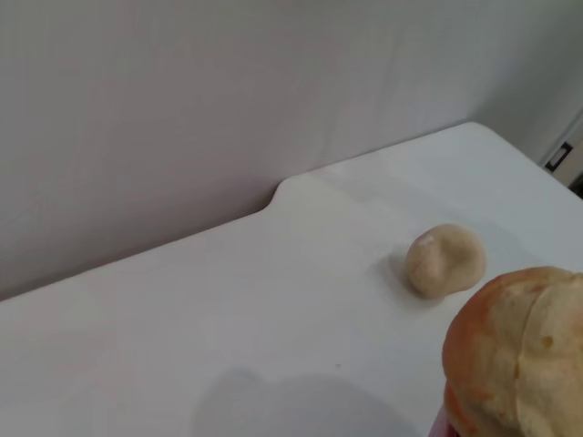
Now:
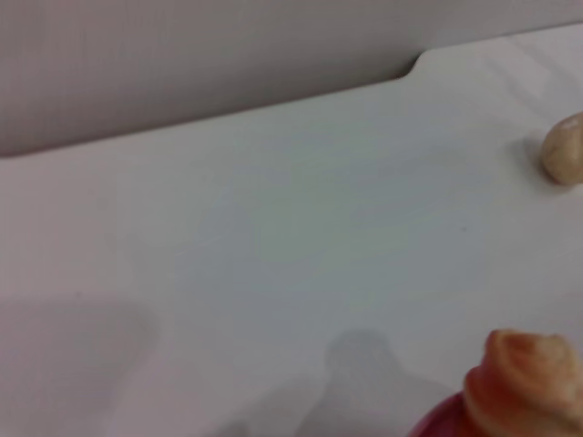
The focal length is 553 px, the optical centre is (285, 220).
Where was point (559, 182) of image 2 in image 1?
[427, 296]
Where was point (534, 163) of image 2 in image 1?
[401, 279]
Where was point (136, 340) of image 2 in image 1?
out of view
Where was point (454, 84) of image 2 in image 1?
[315, 208]
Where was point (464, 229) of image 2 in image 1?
[337, 366]
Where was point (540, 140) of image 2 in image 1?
[404, 255]
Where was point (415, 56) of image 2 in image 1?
[275, 185]
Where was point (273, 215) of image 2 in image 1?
[119, 390]
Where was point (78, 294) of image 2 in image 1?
out of view
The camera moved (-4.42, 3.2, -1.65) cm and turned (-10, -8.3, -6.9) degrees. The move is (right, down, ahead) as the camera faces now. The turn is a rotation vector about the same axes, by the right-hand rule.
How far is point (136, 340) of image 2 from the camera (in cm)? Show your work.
In image 1: out of view, so can't triangulate
Depth ≈ 27.2 cm
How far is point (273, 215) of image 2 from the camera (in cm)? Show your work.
In image 1: (119, 390)
Lens distortion: small
Without the rotation = (119, 390) rotated by (10, 8.3, 6.9) degrees = (195, 270)
Parallax in x = 195 - 273 = -78 px
Pixels from centre = 195 - 285 = -90 px
Depth = (focal length × move right - pixels from centre × move ahead) / parallax = (553 × (-4.42) - (-90) × (-1.65)) / (-78) = (-2444.26 - 148.5) / (-78) = -2592.76 / (-78) = 33.2 cm
